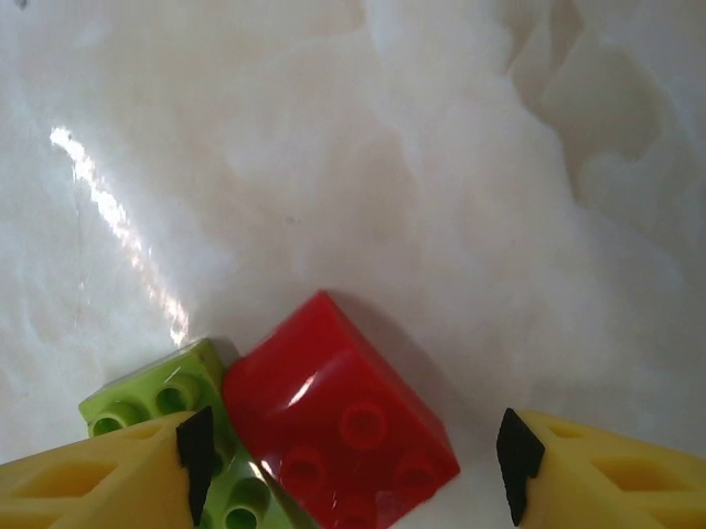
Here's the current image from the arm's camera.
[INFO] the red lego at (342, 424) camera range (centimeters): 9
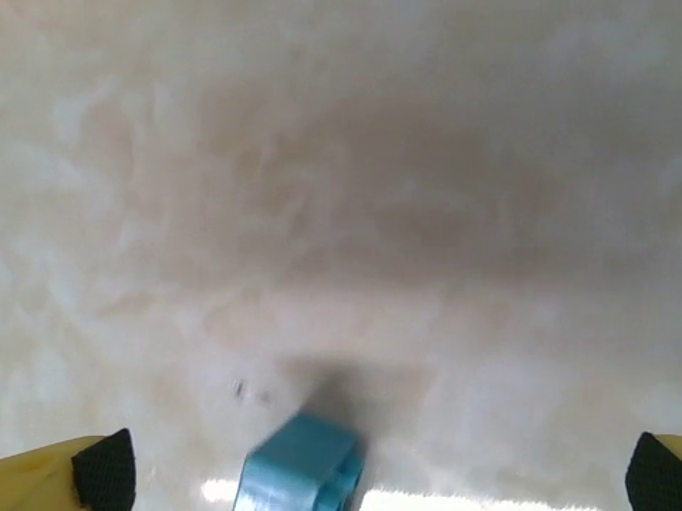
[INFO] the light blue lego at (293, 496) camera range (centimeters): 13
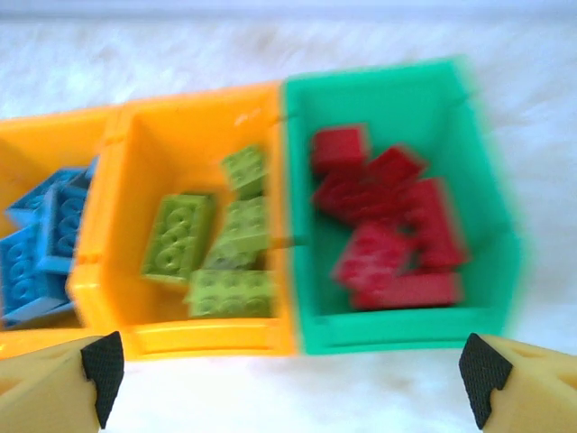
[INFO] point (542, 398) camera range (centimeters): 6
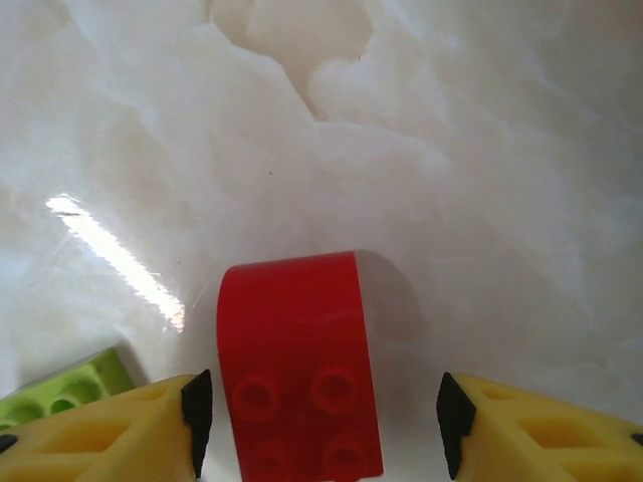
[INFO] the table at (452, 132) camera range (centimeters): 9
